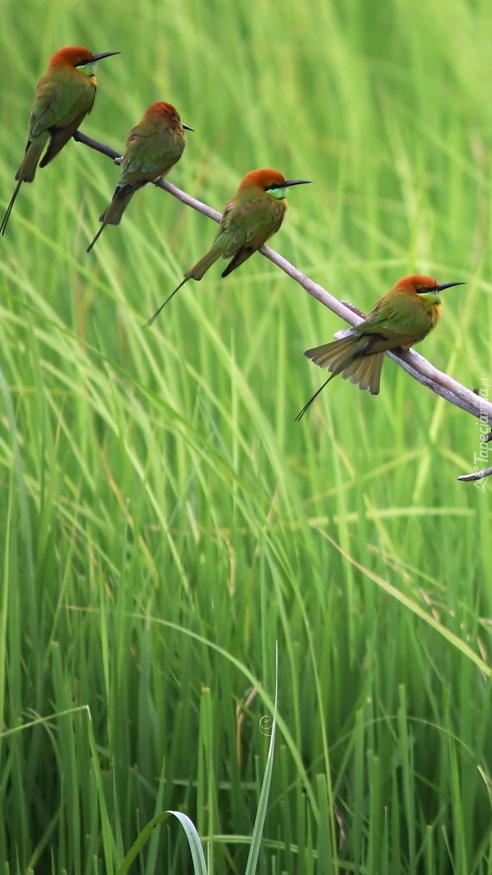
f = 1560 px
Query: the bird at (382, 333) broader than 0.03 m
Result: Yes
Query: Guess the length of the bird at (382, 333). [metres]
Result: 0.20
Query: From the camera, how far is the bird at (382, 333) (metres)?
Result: 1.41
